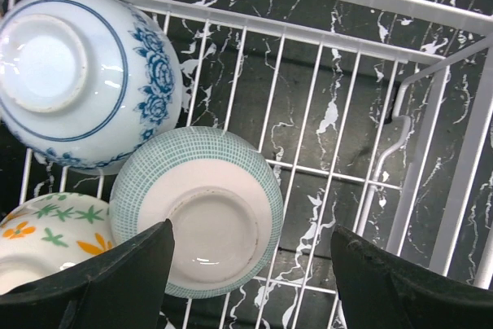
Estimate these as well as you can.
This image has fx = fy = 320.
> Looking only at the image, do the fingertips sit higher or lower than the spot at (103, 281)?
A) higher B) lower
A
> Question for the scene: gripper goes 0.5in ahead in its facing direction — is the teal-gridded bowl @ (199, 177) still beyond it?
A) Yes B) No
A
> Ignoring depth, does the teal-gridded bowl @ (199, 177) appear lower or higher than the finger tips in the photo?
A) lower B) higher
B
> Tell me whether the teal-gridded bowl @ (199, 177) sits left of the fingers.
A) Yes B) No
A
